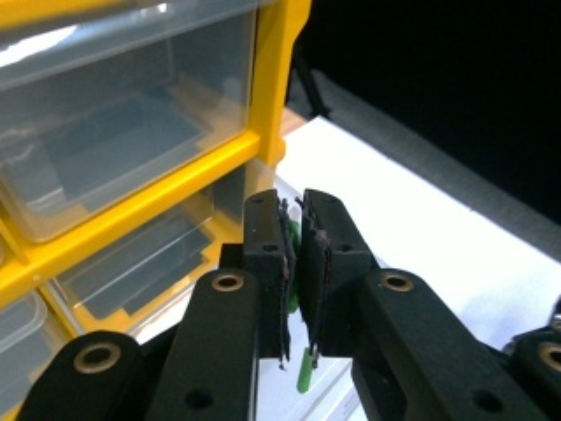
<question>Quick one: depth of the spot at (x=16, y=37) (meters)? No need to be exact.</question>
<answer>Looking through the camera, the spot at (x=16, y=37) is about 0.09 m away.</answer>
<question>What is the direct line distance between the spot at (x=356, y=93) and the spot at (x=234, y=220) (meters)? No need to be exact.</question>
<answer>From the spot at (x=356, y=93) to the spot at (x=234, y=220) it is 1.49 m.</answer>
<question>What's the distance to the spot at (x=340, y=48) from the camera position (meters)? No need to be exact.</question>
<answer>The estimated depth of the spot at (x=340, y=48) from the camera is 1.56 m.</answer>
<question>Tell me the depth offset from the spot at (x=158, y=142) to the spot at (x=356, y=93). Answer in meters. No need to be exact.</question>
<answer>Depth-wise, the spot at (x=356, y=93) exceeds the spot at (x=158, y=142) by 1.46 m.</answer>
